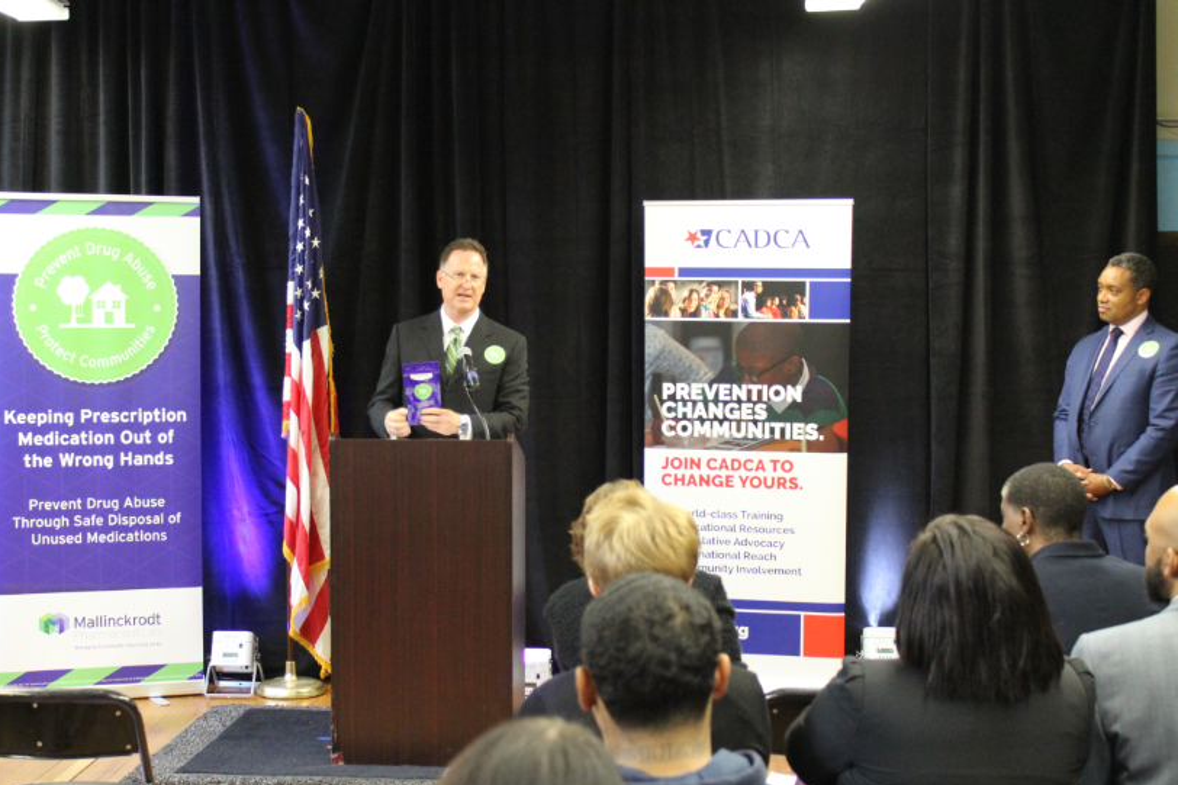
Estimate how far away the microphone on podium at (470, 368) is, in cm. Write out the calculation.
Endpoints: (466, 345), (473, 390)
True size ~ 16.0 cm
Size in pixels = sqrt((473 - 466)**2 + (390 - 345)**2) = 46 px
Focal length ~ 1030 px
Depth = focal length * true size / size in pixels = 1030 * 16.0 / 46 = 358.3 cm
